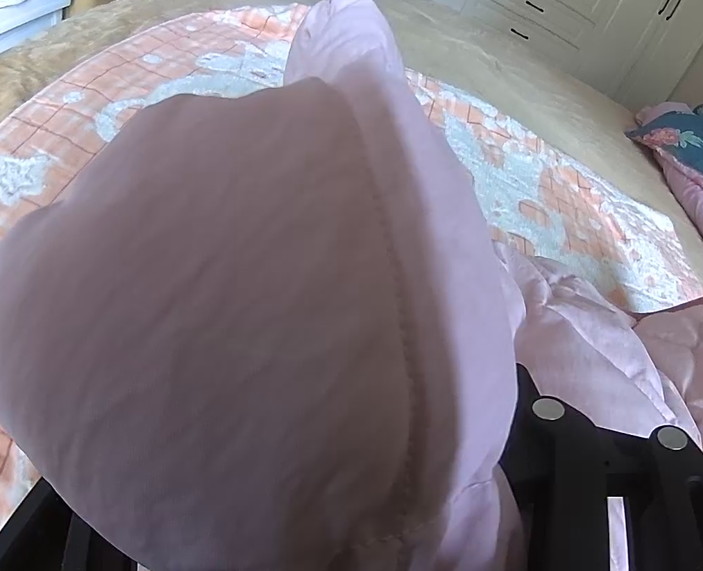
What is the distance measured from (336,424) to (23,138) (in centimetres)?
40.2

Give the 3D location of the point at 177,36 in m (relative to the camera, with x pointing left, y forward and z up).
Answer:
(0.251, 0.485, 0.335)

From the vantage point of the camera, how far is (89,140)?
1.060 ft

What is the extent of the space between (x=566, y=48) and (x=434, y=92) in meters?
2.219

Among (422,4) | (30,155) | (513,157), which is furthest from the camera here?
(422,4)

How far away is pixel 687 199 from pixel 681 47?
2.067 m

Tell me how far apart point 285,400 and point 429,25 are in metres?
1.251

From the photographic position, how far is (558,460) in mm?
63

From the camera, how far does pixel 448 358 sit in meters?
0.067

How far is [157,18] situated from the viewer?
1.663ft

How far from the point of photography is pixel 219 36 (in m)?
0.523

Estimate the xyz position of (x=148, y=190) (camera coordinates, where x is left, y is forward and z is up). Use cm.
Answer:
(4.0, 7.5, 1.7)

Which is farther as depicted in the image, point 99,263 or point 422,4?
point 422,4

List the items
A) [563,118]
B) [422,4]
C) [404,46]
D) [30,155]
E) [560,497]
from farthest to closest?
1. [422,4]
2. [563,118]
3. [404,46]
4. [30,155]
5. [560,497]

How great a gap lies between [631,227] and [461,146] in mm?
351

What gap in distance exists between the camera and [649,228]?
667mm

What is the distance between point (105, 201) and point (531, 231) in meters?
0.504

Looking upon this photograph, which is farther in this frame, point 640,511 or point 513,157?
point 513,157

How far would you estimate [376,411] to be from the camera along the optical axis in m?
0.065

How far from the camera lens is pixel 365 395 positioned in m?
0.065

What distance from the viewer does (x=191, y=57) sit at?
46.4 centimetres

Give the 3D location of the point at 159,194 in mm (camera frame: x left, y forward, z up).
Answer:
(37, 74, 16)

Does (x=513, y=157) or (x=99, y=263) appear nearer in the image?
(x=99, y=263)
